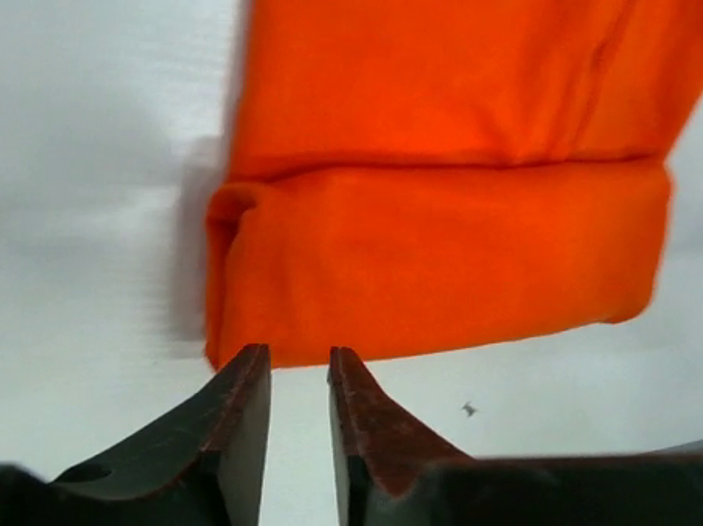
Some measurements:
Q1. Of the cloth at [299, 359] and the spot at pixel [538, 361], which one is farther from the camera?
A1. spot at pixel [538, 361]

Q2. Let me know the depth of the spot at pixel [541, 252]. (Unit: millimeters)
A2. 241

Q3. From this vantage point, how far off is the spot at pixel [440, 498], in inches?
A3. 1.5

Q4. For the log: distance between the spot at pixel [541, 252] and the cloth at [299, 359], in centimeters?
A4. 10.6

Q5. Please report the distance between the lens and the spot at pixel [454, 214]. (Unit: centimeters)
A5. 21.5

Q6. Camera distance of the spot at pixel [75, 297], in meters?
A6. 0.181

